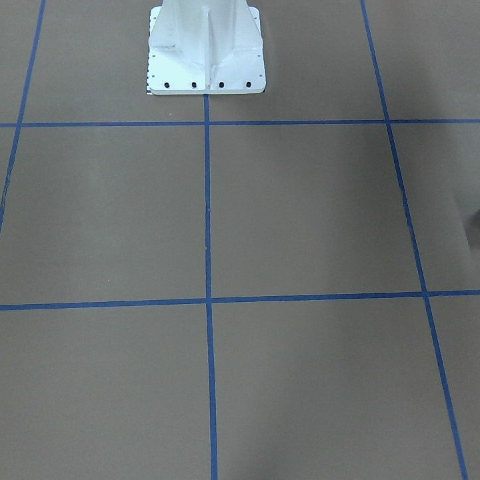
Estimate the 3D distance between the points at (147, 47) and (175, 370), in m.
0.736
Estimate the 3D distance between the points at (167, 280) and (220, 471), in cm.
33.2
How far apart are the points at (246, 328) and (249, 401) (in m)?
0.124
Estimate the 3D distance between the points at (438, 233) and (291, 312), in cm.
34.5
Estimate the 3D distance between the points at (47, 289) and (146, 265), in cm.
18.0
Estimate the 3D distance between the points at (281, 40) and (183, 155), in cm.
40.7
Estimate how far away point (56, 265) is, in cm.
84.8
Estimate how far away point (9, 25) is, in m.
1.080
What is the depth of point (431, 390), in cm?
78.5
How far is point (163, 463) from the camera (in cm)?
72.3
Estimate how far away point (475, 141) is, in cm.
101.4
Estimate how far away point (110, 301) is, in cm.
82.2
